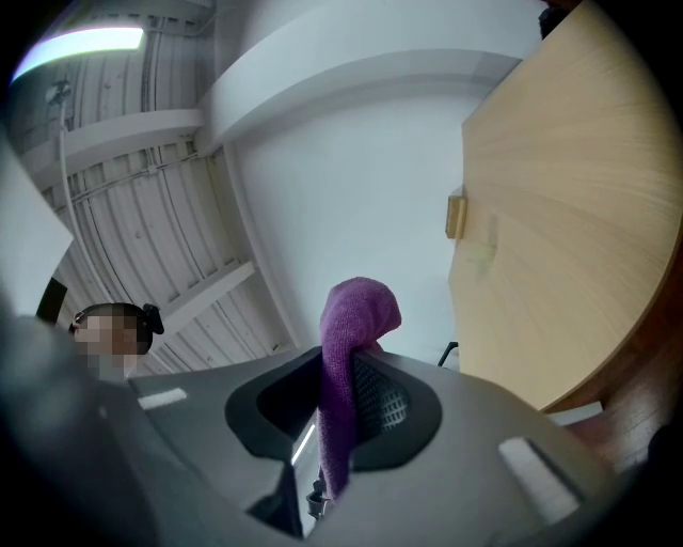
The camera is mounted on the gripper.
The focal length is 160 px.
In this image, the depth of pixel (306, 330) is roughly 220.8 centimeters.
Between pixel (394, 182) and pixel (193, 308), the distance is 185.9 centimeters.
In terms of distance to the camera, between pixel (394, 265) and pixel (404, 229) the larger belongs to pixel (394, 265).
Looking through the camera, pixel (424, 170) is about 76.7 centimeters away.
